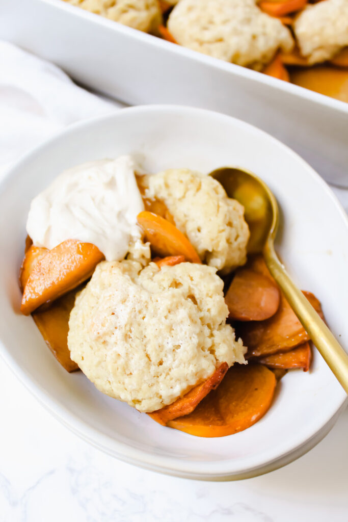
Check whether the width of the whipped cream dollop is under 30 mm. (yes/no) no
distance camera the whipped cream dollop 376 mm
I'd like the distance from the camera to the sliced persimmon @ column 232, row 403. 359 mm
